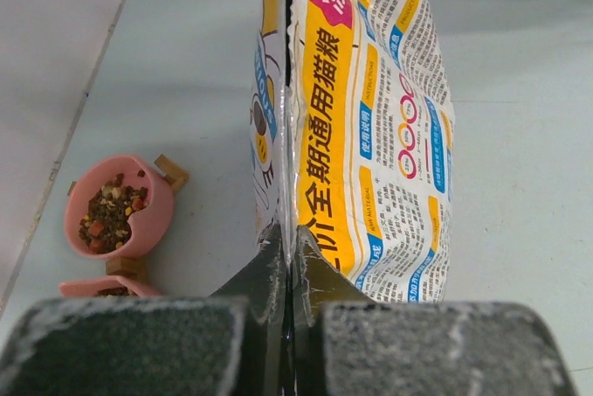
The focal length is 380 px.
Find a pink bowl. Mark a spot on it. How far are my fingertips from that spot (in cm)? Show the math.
Where the fingertips would meet: pixel (292, 235), depth ≈ 14.9 cm
Pink bowl: pixel (148, 221), depth ≈ 41.6 cm
Forward = object depth − fingertip depth = 41.6 − 14.9 = 26.7 cm
Right of the fingertips ≈ -16.3 cm
Down from the fingertips ≈ 2.0 cm
Distance = √(forward² + right² + down²) = √(26.7² + (-16.3)² + 2.0²) = 31.3 cm
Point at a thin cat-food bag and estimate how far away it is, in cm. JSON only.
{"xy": [363, 111], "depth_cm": 20.7}
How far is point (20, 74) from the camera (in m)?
0.53
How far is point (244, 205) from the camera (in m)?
0.45
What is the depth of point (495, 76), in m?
0.41
